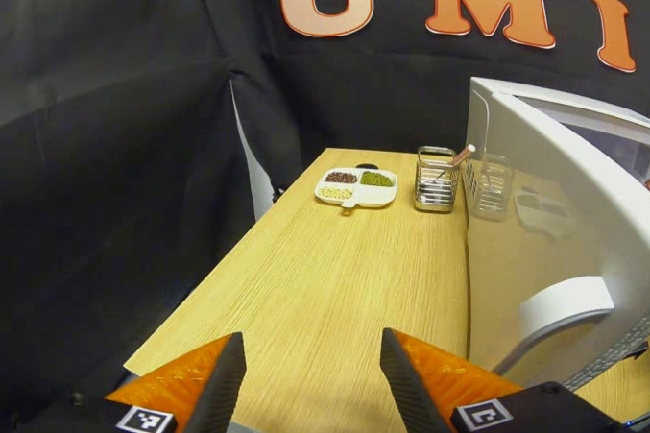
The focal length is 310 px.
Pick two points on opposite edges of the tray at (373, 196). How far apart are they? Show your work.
Real size ≈ 17.2 cm
Opposite edges: (315, 187), (397, 187)
Size in the image = 397 - 315 = 82 px
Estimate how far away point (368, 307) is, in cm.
34.6
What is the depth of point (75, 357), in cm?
51.5
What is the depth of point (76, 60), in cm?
42.7
